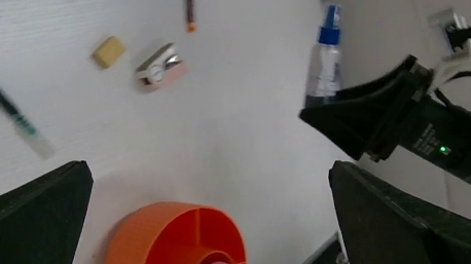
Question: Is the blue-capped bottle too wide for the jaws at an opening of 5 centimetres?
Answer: No.

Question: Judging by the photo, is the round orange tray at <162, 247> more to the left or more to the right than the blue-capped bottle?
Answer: left

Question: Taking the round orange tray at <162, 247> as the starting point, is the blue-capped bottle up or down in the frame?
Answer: up

